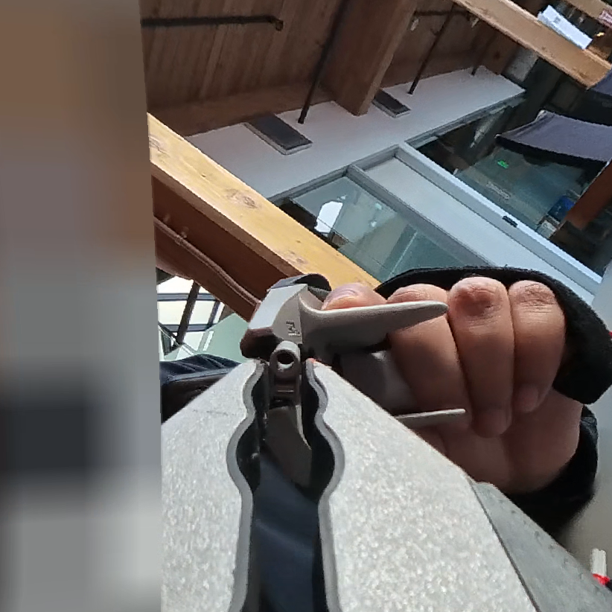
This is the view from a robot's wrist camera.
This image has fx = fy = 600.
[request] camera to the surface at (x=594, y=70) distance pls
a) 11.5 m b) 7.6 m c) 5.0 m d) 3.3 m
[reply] c
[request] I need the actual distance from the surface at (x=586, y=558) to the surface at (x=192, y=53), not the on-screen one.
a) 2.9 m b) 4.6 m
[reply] b
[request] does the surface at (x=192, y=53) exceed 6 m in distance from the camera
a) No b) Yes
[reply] a
